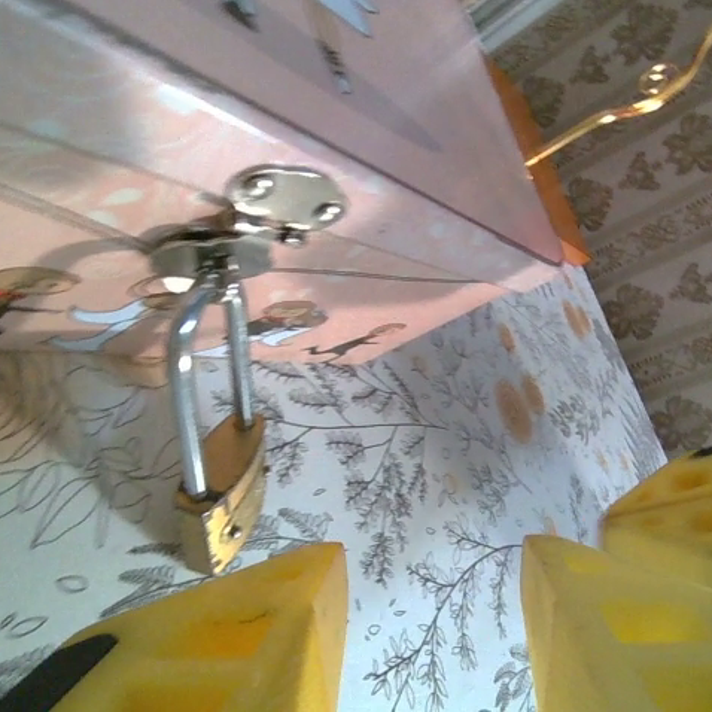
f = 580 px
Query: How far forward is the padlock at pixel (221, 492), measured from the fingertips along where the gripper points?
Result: 3 cm
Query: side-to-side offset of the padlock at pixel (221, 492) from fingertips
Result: Left: 4 cm
